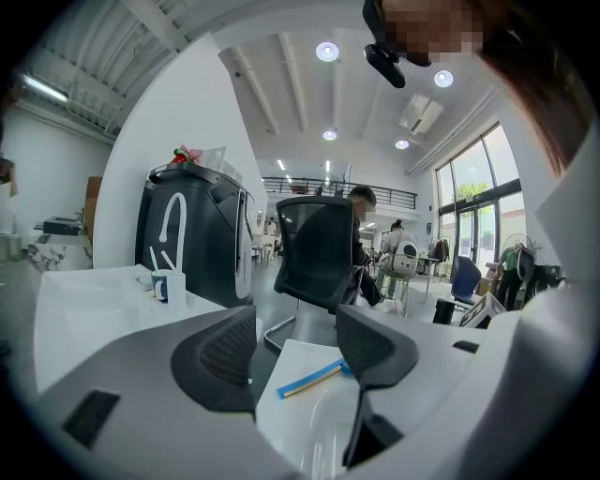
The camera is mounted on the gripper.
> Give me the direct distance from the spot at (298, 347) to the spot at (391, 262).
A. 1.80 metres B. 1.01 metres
A
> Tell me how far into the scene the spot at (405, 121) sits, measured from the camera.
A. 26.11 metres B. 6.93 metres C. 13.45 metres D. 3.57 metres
D
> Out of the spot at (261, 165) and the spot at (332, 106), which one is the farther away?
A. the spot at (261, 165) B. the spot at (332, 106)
A
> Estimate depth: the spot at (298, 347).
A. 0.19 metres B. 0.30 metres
B
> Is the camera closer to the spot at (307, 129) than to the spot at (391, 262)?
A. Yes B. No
B
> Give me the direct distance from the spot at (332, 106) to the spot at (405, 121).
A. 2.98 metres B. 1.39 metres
A
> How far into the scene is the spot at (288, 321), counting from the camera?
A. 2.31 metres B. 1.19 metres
B
